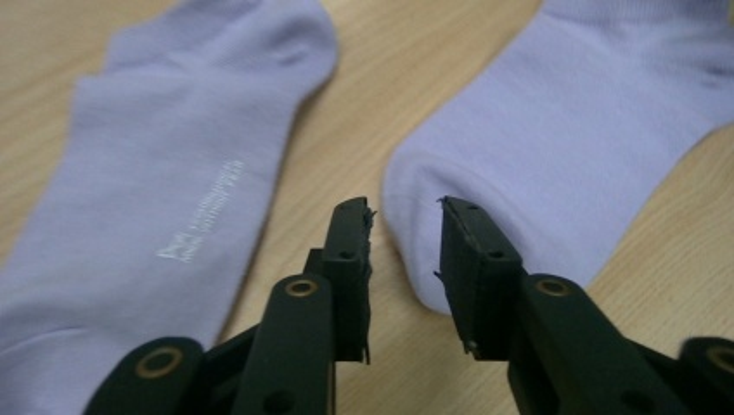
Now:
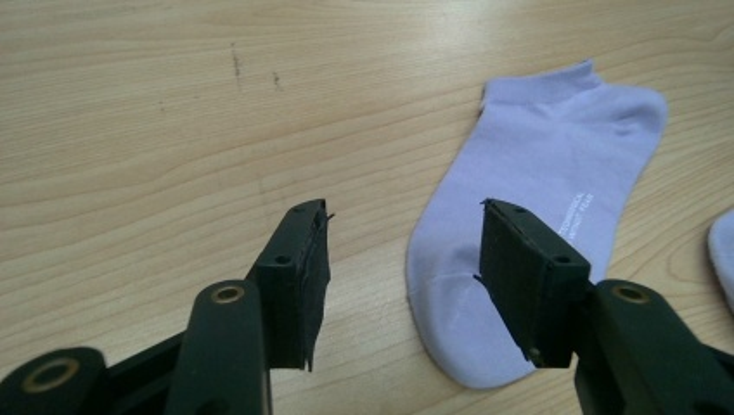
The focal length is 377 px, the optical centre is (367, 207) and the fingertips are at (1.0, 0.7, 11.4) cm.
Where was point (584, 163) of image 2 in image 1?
[225, 120]
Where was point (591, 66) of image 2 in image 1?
out of view
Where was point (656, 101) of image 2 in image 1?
[310, 9]
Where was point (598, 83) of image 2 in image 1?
[256, 2]
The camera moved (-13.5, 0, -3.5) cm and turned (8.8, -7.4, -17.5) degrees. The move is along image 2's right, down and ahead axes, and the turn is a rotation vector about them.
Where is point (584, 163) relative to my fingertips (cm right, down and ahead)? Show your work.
In image 1: (225, 120)
Lens distortion: small
With the camera's turn undone = (225, 120) rotated by (-8.8, 7.4, 17.5) degrees = (303, 152)
Shift in x = 303 - 584 = -281 px
Pixels from centre = 303 - 367 = -64 px
Depth = (focal length · move right - pixels from centre · move ahead) / shift = (377 · (-13.5) - (-64) · (-3.5)) / (-281) = (-5089.5 - 224) / (-281) = -5313.5 / (-281) = 18.9 cm
Right of the camera ≈ 11.0 cm
Down from the camera ≈ -2.3 cm
Offset = (right, down, depth) - fingertips = (11.0, -2.3, 18.9) - (1.0, 0.7, 11.4) = (10.0, -3.0, 7.5) cm
Between the fingers? no
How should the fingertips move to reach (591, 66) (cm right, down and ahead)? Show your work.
In image 1: out of view, so can't triangulate
Depth ≈ 21.2 cm
Right of the camera = (x - centre x) · depth / focal length = (591 - 367) · 21.2 / 377 = 12.6 cm
Down from the camera = (y - centre y) · depth / focal length = (66 - 207) · 21.2 / 377 = -7.9 cm
Offset = (right, down, depth) - fingertips = (12.6, -7.9, 21.2) - (1.0, 0.7, 11.4) = (11.6, -8.6, 9.8) cm
Between the fingers? no
